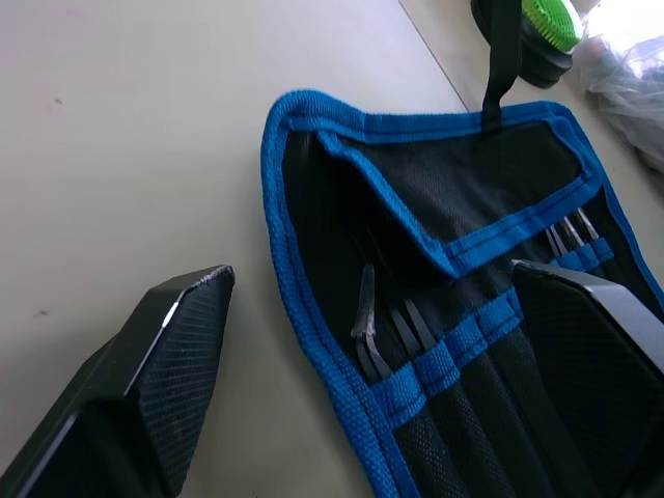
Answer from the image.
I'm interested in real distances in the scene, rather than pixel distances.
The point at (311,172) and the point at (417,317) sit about 52 mm from each other.
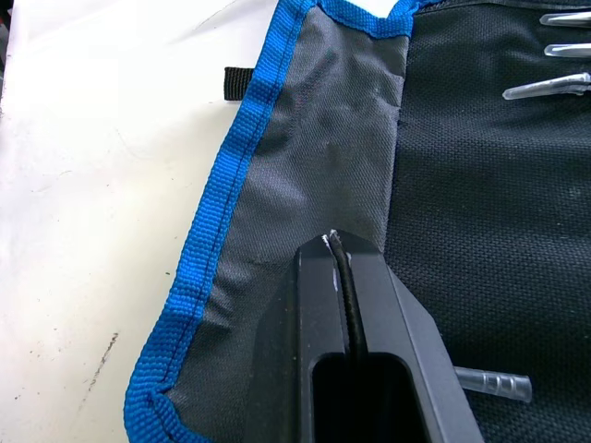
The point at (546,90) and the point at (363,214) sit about 72 mm from each other.
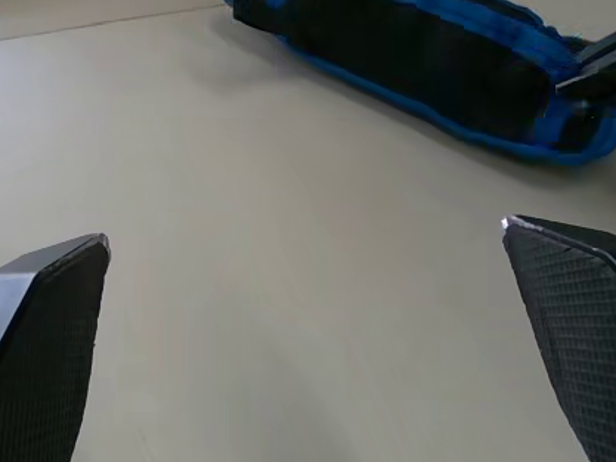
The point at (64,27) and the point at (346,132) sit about 165 mm from each other.
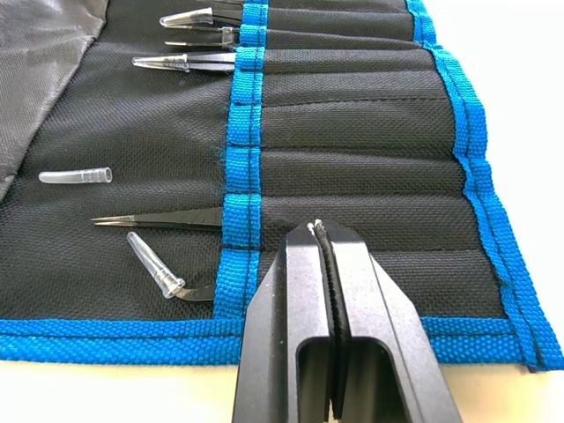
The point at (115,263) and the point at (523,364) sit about 116 mm from each other.
